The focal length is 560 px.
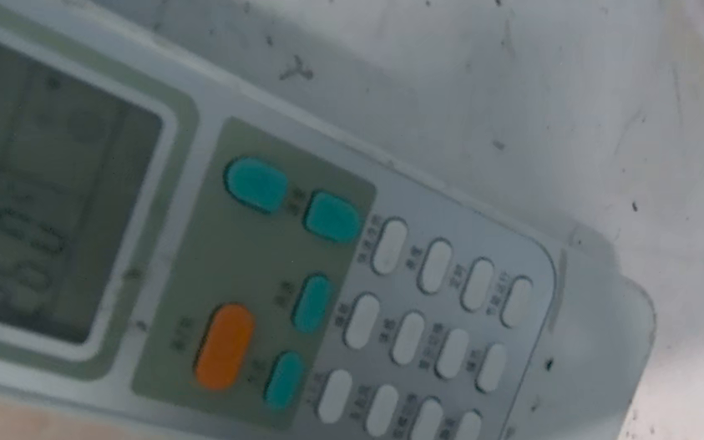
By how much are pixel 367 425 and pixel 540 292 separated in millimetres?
43

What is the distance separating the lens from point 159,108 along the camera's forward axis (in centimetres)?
9.7

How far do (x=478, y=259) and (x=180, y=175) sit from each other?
52 millimetres

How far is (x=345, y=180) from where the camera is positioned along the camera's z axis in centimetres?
10.2

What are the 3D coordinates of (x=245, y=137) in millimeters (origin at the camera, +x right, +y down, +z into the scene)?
(-15, -11, 99)

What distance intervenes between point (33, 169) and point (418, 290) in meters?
0.058

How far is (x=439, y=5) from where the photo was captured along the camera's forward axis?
0.394 ft

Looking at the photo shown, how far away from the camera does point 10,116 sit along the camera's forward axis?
3.74 inches

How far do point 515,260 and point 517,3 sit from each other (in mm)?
51

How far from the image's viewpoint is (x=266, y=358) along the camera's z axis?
3.95 inches

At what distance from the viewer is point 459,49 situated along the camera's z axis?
12.1 cm

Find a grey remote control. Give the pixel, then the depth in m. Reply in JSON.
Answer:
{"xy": [217, 279], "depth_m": 0.098}

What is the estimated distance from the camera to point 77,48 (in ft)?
0.316

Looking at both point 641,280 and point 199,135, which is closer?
point 199,135

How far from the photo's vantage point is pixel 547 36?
123 millimetres

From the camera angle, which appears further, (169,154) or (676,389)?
(676,389)

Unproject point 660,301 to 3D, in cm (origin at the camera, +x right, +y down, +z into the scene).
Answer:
(7.9, 1.9, 13.1)
